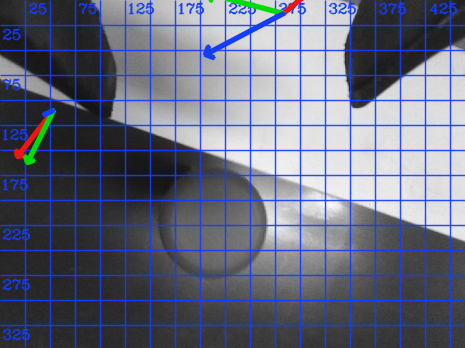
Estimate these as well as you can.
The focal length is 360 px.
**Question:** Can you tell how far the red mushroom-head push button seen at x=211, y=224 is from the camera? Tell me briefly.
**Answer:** Somewhere near 87 millimetres.

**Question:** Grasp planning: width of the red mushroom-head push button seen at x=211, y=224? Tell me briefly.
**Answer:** Maybe 27 millimetres.

